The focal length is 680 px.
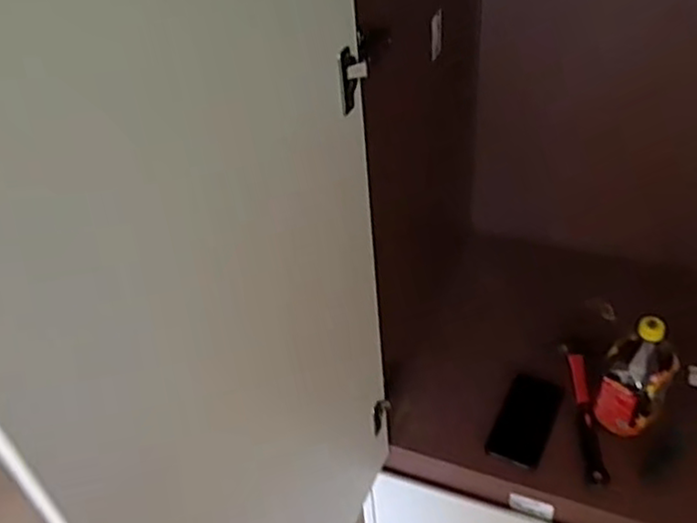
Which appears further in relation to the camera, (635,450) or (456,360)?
(456,360)

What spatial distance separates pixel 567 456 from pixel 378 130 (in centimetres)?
60.1

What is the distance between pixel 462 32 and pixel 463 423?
646mm

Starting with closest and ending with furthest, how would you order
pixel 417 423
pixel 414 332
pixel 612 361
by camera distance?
pixel 612 361, pixel 417 423, pixel 414 332

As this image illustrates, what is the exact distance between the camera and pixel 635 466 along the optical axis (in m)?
1.021

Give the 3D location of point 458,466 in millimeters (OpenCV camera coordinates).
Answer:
(167, 313, 1039)

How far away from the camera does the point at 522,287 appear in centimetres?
135.8

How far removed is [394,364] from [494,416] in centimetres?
21.5

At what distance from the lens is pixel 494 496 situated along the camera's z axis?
103.0 centimetres

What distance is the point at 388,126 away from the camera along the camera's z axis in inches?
46.13

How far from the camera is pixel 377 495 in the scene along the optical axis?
1.251 metres

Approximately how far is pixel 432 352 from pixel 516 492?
28.7 cm

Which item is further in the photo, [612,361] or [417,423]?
[417,423]

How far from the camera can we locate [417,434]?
3.447ft

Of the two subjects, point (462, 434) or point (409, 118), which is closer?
point (462, 434)

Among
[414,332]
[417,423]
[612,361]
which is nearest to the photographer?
[612,361]

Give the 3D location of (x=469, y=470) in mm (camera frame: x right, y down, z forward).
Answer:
(183, 317, 1036)

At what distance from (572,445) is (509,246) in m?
0.457

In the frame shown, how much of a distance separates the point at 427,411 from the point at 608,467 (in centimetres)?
27.7

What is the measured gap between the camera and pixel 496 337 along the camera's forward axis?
1.276 meters

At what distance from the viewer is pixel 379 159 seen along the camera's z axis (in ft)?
3.892

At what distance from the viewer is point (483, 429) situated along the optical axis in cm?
103.5

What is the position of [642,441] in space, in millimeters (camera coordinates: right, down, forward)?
(440, 269, 1034)
